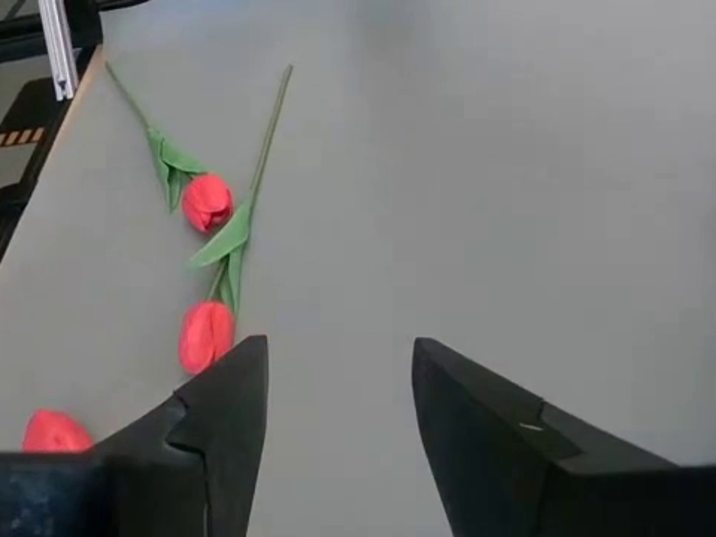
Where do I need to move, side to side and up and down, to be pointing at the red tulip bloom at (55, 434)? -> left by 5.7 in, then down by 4.7 in
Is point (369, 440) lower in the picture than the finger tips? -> yes
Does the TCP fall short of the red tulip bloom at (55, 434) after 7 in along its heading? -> no
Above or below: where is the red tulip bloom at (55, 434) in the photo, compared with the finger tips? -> below
